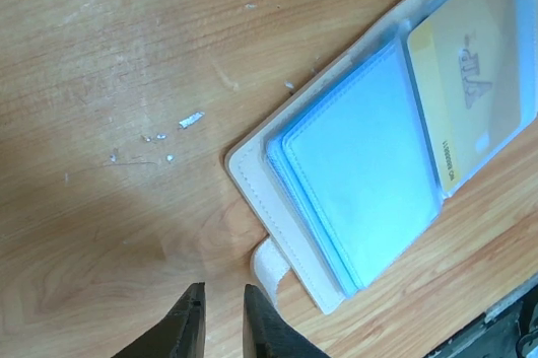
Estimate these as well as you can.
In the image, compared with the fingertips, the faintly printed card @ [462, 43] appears higher.
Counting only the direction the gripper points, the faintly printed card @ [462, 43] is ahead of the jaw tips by 91mm.
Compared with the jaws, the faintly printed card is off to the right.
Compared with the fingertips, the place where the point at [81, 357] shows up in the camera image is lower.
